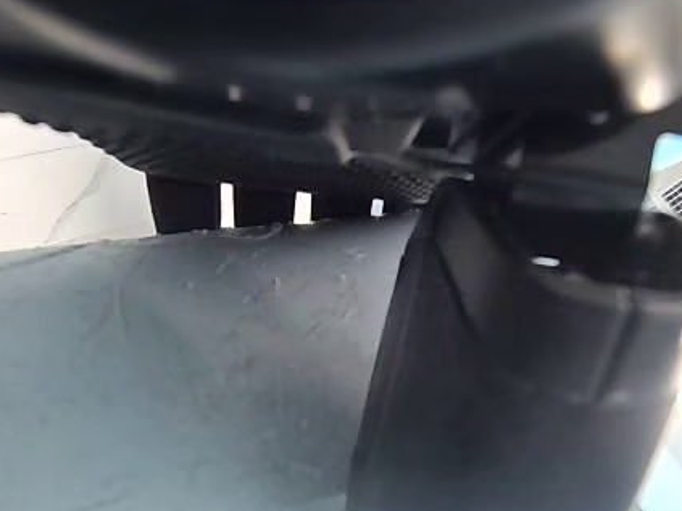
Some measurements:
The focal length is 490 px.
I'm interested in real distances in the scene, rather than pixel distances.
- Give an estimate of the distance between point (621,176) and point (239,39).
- 1.6 in
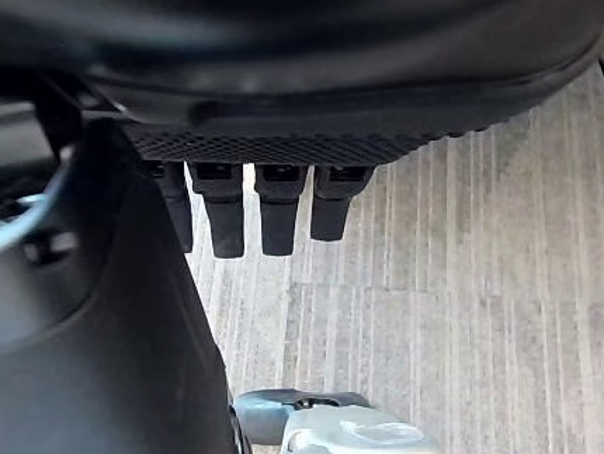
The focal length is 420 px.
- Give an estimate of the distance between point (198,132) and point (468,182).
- 25.8 in
